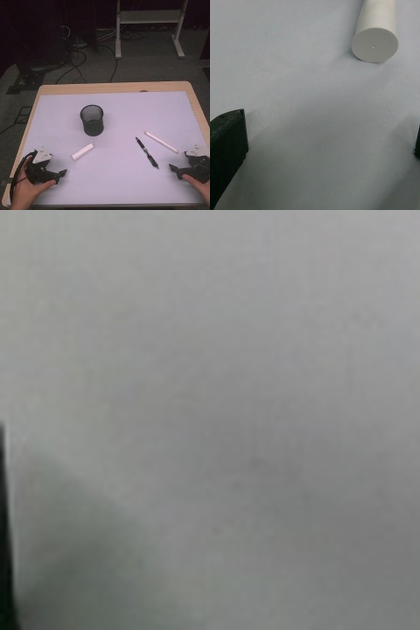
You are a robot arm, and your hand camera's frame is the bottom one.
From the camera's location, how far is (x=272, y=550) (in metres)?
0.106

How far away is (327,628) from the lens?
10.1 cm

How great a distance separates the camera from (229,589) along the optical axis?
0.104m

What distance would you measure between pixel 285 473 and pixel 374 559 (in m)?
0.015

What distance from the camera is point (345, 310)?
120 millimetres

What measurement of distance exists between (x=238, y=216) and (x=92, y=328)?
26 mm

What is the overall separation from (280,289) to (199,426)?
0.074 feet

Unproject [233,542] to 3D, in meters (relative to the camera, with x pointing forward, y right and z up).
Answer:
(0.107, 0.003, -0.014)

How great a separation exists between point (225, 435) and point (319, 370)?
0.015 metres

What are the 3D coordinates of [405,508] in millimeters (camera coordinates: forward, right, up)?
(107, 23, -10)

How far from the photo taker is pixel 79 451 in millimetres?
114

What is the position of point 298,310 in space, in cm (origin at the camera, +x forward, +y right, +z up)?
(12.1, 1.2, 1.4)

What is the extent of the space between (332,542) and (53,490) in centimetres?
3.3

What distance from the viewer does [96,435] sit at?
0.114 metres

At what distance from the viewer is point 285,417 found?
0.114m

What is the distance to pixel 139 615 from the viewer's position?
10.4 cm

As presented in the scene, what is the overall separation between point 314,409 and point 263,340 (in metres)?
0.012

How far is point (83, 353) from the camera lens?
0.120 m
